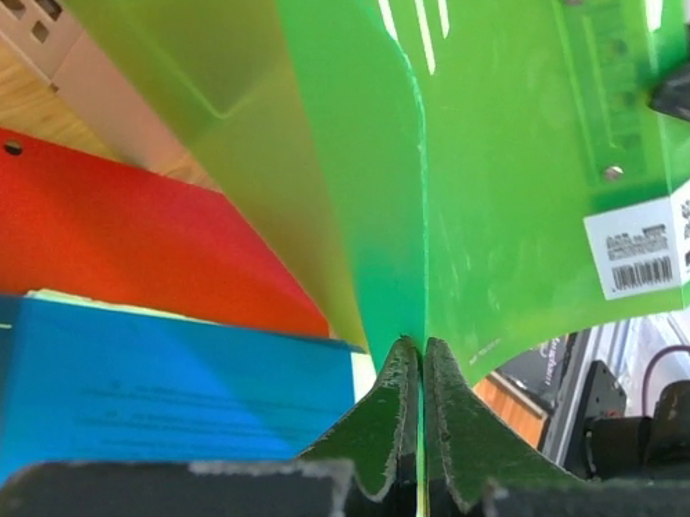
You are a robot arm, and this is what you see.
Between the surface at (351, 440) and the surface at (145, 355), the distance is 0.247 m.
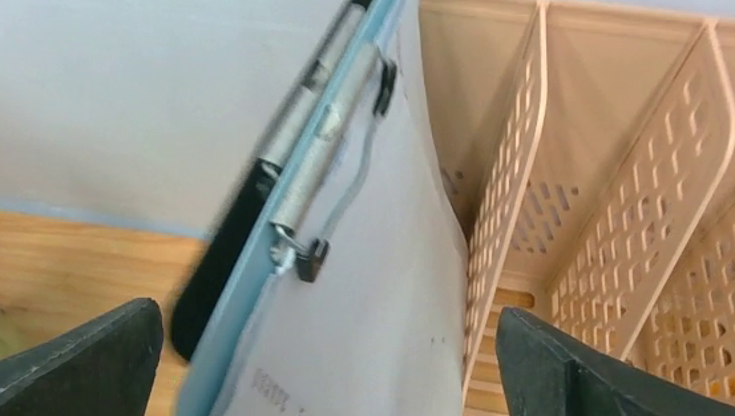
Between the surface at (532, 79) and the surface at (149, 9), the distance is 0.225 m.
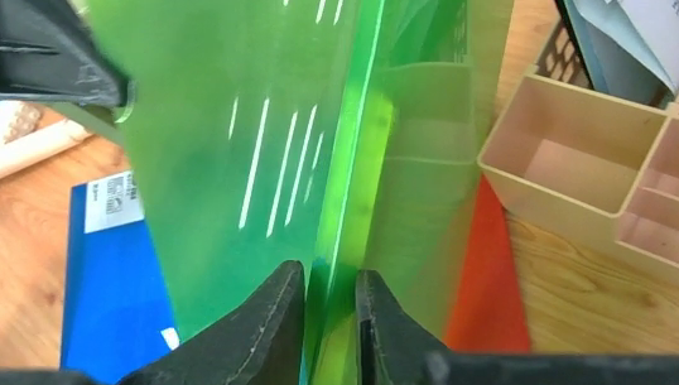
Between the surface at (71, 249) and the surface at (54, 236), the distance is 0.103 m.
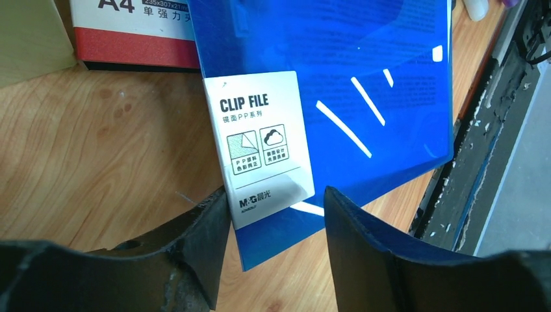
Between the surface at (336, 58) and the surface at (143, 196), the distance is 0.135 m.
